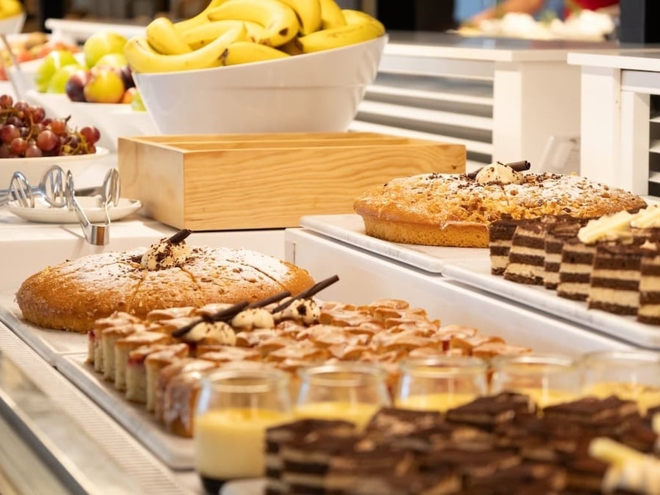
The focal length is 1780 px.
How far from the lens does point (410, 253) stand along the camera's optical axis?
312 centimetres

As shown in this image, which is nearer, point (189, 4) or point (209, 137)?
point (209, 137)

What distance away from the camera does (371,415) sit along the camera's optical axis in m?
1.81

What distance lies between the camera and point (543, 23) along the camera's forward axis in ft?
45.2

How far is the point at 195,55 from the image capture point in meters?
4.89

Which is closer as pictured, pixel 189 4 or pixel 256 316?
pixel 256 316

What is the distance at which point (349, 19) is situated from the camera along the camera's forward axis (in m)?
5.14

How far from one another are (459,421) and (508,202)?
58.7 inches

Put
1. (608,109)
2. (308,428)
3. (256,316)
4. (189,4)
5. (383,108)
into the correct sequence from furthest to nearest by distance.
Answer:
(189,4), (383,108), (608,109), (256,316), (308,428)

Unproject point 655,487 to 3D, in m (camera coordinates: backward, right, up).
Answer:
(-1.50, 0.27, -0.20)

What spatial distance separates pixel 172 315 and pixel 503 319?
499 millimetres

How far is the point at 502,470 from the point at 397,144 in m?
2.96

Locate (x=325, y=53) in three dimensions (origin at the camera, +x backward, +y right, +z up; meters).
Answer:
(-4.82, -0.01, 0.53)

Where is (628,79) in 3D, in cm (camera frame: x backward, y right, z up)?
(-411, 69, 39)

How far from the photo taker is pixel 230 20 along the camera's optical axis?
5250 millimetres

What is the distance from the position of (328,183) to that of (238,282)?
1.04m

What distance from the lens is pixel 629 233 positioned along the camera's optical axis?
246 cm

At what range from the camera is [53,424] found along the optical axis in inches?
93.0

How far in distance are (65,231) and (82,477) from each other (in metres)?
1.95

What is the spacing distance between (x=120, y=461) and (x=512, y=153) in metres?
3.10

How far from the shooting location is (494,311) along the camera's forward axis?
2661 mm

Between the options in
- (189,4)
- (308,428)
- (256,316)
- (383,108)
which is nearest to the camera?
(308,428)
